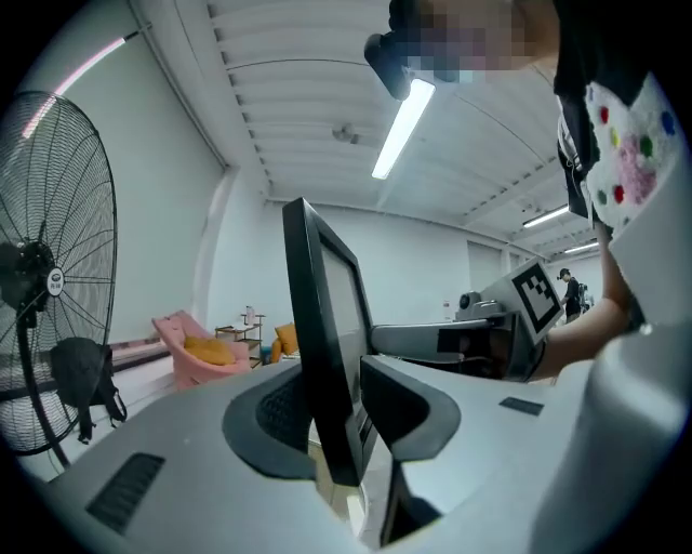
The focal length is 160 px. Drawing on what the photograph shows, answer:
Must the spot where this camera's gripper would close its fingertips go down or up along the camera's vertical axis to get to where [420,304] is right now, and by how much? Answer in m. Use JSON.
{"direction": "down", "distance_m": 0.410}

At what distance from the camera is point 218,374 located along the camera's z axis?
792 mm

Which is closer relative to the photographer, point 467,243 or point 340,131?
point 340,131

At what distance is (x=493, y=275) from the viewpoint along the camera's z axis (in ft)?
10.400

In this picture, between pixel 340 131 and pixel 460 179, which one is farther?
pixel 460 179

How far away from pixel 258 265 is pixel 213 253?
1057 mm

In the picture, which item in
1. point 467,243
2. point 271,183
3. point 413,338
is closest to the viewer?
point 413,338

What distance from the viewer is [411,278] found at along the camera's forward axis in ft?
9.209

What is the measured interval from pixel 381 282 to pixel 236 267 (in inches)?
86.40

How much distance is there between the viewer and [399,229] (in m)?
2.918

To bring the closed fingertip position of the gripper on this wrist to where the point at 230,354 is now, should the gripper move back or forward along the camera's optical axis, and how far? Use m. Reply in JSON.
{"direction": "forward", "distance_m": 0.922}

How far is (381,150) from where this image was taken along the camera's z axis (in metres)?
1.406

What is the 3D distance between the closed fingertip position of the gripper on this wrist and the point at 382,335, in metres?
0.042

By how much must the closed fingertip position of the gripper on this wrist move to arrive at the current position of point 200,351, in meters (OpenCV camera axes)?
(-1.010, 0.454, 0.765)

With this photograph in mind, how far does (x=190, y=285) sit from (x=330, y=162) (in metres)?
2.298

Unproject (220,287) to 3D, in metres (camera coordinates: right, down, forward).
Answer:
(-1.377, 0.095, 1.572)

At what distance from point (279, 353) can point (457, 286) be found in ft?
11.013

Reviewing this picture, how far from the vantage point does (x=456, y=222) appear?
9.818ft

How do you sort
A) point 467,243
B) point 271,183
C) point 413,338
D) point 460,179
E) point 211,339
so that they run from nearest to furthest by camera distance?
point 413,338
point 211,339
point 460,179
point 271,183
point 467,243

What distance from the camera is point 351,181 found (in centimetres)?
238.9

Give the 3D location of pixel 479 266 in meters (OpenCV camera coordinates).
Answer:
(3.100, -0.276, 3.114)

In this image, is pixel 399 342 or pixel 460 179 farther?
pixel 460 179

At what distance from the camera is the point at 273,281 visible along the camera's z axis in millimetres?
2493

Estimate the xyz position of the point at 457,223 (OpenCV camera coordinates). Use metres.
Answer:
(2.435, -1.184, 2.990)

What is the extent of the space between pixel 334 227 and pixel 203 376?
8.498 feet

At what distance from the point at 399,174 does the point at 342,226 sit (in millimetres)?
1244

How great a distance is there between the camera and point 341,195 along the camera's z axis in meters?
2.744
